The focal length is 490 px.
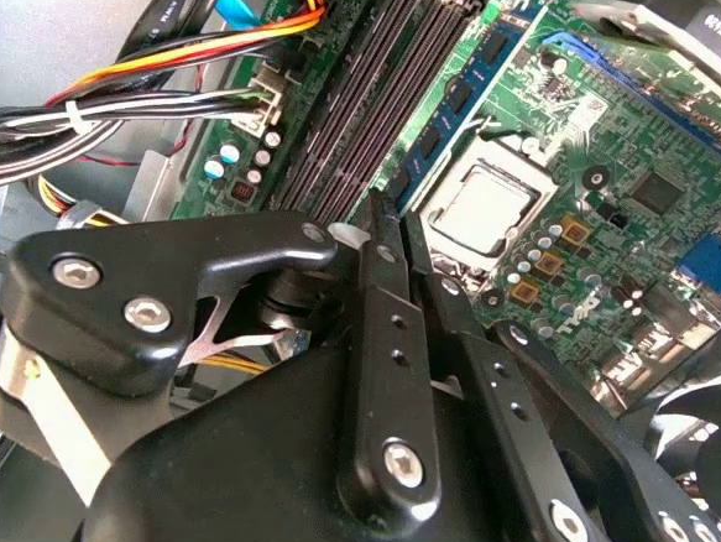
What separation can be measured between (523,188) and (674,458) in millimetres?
127

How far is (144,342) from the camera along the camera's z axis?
6.8 cm

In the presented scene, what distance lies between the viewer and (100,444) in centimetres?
6.3

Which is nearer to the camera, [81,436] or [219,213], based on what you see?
[81,436]

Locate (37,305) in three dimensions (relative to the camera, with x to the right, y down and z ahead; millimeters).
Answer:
(-44, 5, 66)

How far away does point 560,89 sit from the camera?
0.20m

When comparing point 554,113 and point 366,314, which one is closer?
point 366,314

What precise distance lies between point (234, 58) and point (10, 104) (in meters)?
0.10

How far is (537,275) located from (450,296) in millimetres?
133

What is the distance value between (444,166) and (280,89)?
0.08 meters

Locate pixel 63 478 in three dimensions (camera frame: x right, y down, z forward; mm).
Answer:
(-136, 95, 223)

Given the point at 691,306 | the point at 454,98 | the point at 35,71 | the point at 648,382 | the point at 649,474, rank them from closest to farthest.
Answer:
the point at 649,474 → the point at 454,98 → the point at 35,71 → the point at 691,306 → the point at 648,382

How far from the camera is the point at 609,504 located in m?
0.09

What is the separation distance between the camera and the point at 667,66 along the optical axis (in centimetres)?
13.3

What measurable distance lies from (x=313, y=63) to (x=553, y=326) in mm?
178

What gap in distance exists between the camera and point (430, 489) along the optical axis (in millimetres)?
64

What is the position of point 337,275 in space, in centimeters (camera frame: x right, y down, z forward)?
(-0.6, 0.1, 11.6)

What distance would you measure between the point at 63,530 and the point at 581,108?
278 millimetres

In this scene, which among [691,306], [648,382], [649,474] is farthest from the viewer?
[648,382]

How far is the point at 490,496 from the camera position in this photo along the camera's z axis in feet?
0.24

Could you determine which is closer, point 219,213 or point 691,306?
point 219,213

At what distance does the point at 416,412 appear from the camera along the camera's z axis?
75 millimetres

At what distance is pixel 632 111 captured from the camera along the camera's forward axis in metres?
0.20
